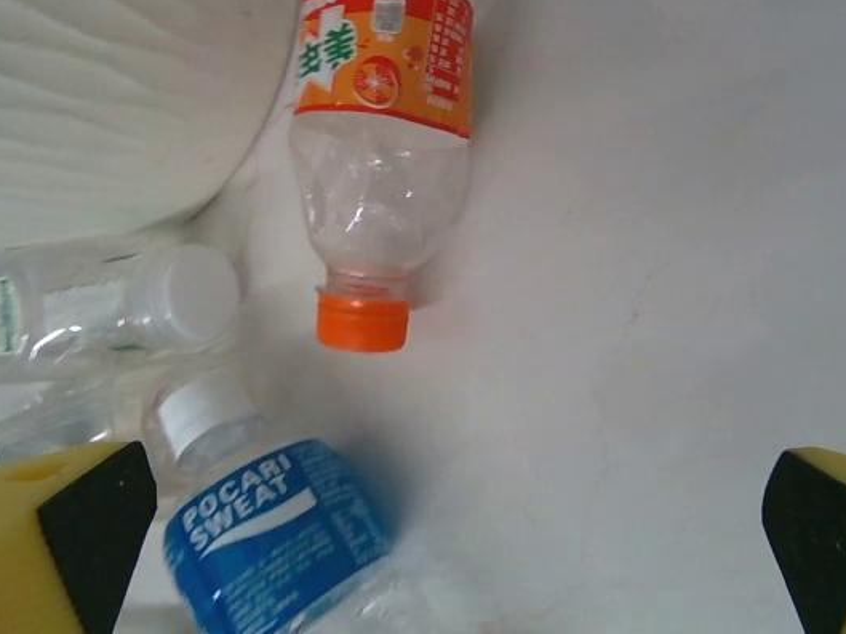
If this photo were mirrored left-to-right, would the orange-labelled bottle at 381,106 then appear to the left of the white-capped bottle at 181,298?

yes

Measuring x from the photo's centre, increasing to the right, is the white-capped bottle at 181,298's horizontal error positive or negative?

negative

